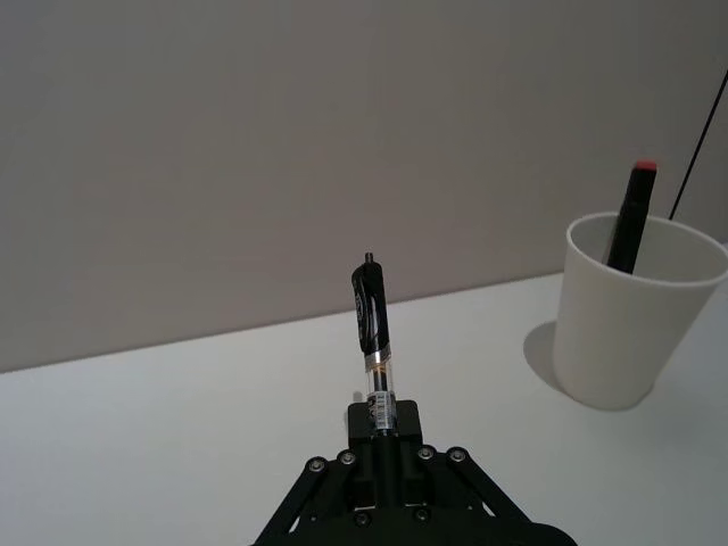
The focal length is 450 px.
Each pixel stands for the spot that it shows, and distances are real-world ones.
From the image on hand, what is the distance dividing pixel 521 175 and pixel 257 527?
31.8 cm

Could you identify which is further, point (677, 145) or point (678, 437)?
point (677, 145)

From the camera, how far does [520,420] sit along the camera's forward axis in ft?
0.944

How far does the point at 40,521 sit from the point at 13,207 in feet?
0.591

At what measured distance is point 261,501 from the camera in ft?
0.784

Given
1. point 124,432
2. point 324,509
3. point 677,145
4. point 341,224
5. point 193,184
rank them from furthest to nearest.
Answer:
point 677,145, point 341,224, point 193,184, point 124,432, point 324,509

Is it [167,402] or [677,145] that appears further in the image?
[677,145]

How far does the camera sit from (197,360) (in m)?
0.321

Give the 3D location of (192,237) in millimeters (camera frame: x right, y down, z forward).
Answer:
(-123, -21, 319)

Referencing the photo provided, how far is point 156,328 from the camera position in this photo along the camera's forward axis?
344mm

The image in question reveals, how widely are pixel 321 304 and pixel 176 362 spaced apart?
119 millimetres

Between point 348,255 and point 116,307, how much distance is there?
178mm

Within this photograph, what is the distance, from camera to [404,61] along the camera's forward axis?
0.997 ft

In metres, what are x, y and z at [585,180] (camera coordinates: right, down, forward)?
(0.196, -0.077, 0.397)

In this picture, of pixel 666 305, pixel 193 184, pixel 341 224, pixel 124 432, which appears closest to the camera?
pixel 666 305

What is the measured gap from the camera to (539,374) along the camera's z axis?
32.3 cm

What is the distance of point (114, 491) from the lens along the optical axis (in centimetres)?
23.6

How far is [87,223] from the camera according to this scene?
0.962ft

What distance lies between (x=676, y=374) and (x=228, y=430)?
1.037ft

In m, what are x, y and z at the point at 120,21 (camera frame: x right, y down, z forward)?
(-0.137, -0.137, 0.247)

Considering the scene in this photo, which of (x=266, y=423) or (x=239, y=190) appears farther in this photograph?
(x=239, y=190)

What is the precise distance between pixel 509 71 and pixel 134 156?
0.874 feet

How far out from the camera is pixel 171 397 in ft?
0.953
